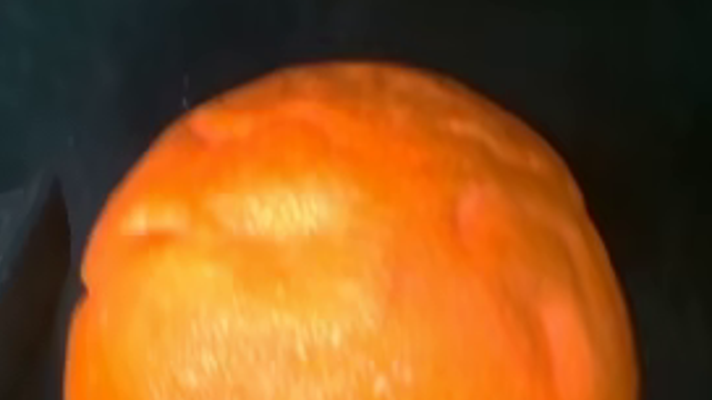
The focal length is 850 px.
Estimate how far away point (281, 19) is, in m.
0.130
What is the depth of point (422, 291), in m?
0.078
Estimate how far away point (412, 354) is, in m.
0.078
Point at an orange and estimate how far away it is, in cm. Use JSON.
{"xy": [357, 367], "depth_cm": 7.8}
